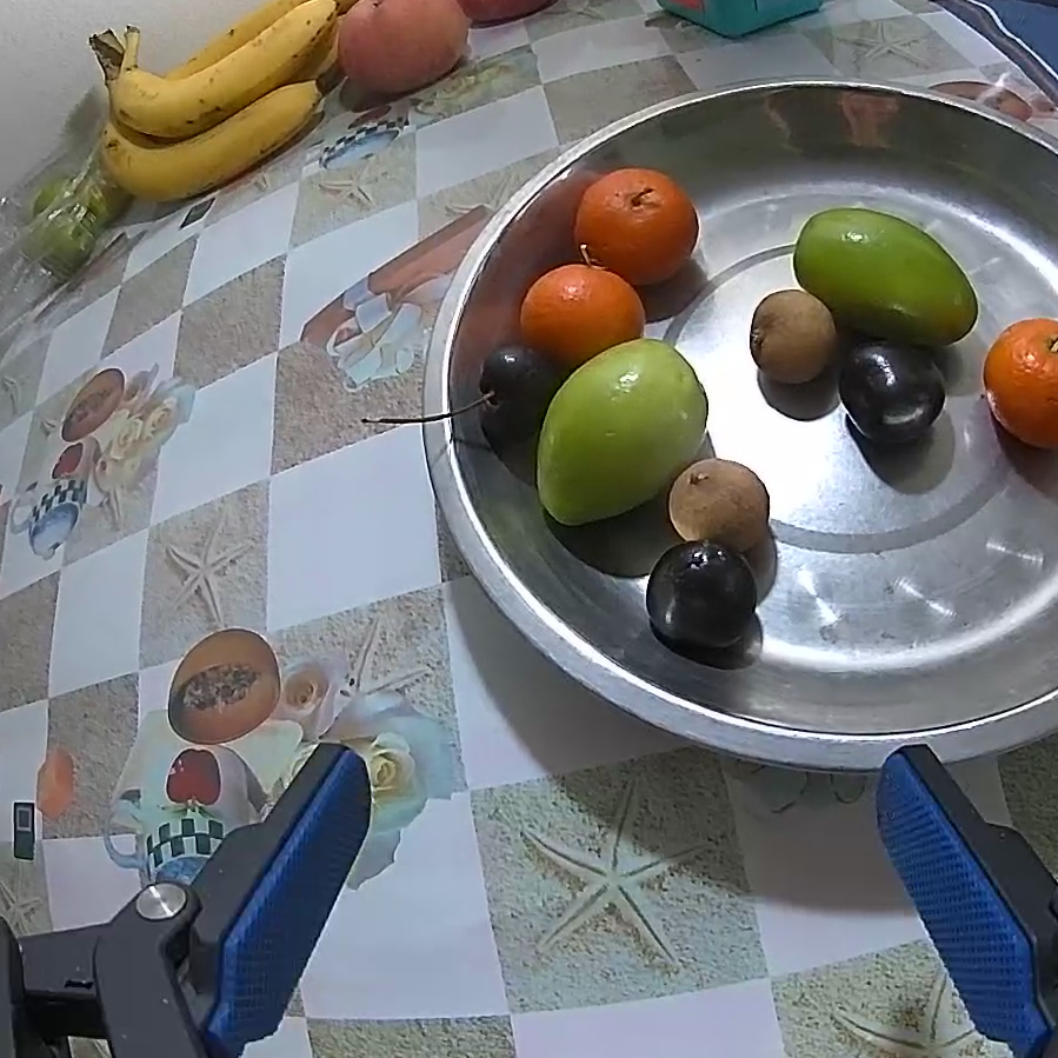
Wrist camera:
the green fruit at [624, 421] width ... 1.9 inches
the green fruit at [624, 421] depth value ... 7.0 inches
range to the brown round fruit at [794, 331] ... 7.4 inches
